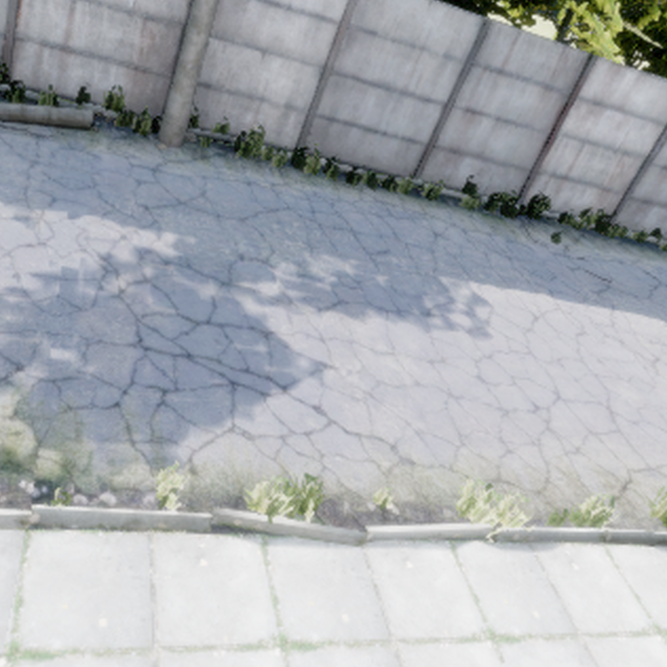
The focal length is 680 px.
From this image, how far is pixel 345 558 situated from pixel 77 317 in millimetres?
3941

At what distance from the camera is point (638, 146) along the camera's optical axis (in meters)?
16.5

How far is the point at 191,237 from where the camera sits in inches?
390

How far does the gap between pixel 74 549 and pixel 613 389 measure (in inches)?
331

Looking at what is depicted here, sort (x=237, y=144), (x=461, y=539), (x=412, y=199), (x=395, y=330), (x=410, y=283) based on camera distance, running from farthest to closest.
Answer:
(x=412, y=199), (x=237, y=144), (x=410, y=283), (x=395, y=330), (x=461, y=539)

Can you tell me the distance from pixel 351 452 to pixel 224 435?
1433 mm

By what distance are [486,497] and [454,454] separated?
0.98 metres

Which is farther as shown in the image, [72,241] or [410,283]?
[410,283]

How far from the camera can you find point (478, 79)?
46.9ft

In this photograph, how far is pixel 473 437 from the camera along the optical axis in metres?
8.61

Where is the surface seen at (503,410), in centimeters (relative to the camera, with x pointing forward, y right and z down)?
(933, 222, 97)

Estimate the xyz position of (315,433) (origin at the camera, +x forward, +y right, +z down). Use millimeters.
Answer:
(7599, -228, 1067)

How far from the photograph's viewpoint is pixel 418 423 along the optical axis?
332 inches

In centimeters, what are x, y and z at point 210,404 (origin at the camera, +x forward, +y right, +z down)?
(733, -136, 73)

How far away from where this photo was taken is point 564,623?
270 inches

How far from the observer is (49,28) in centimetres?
1133

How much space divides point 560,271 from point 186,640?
11.1 metres

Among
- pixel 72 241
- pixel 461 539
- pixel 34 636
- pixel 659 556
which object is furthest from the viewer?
pixel 72 241

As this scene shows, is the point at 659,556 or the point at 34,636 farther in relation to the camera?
the point at 659,556

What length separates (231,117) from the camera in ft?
43.5

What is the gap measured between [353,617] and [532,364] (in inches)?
227

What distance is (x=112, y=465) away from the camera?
6245 millimetres

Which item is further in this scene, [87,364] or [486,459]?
[486,459]
